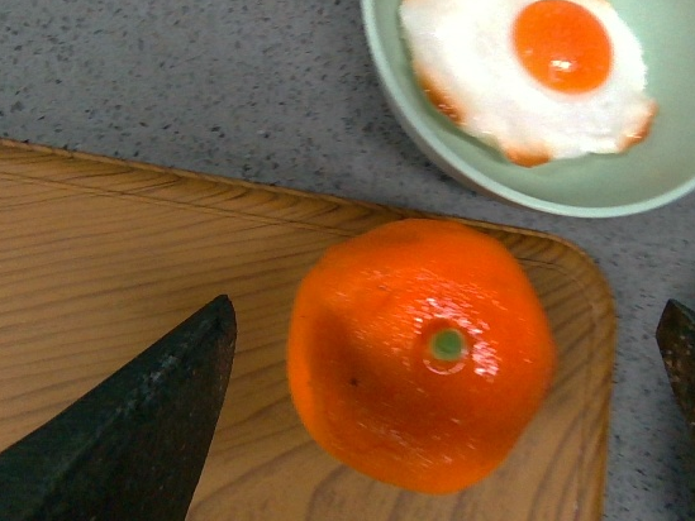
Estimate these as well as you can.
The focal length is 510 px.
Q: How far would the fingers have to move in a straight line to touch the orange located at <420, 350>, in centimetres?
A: Roughly 1.5 centimetres.
